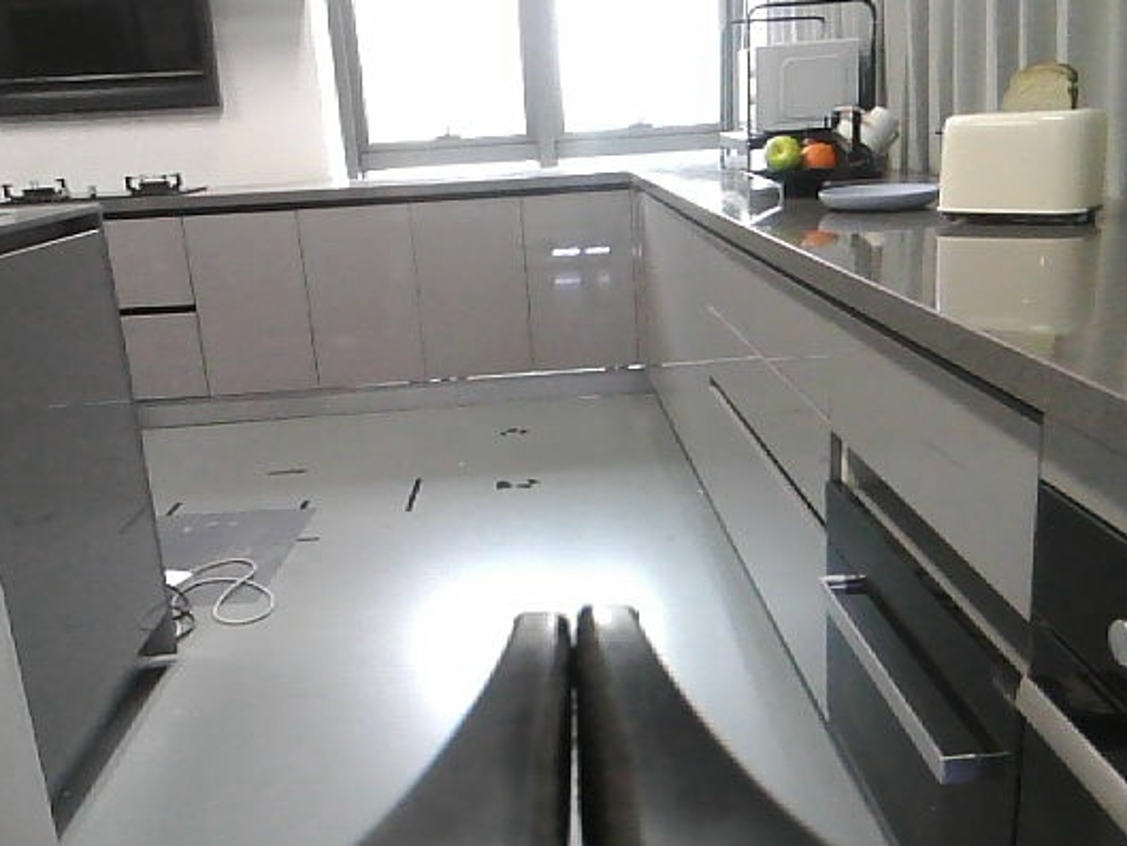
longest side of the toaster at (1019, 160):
0.23 m
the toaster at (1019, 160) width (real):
0.14 m
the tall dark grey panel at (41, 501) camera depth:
1.65 m
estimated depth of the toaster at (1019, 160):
1.49 m
